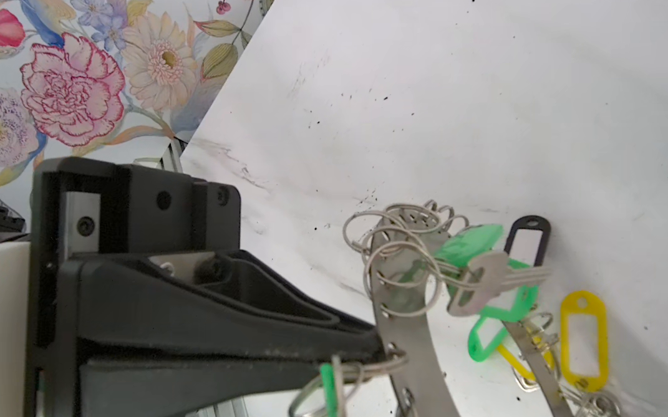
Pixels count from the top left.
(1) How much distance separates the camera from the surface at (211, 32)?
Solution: Approximately 63.2 cm
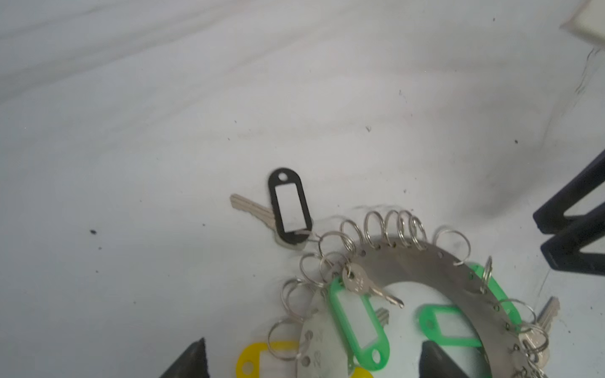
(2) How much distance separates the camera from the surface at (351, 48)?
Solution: Approximately 24.8 cm
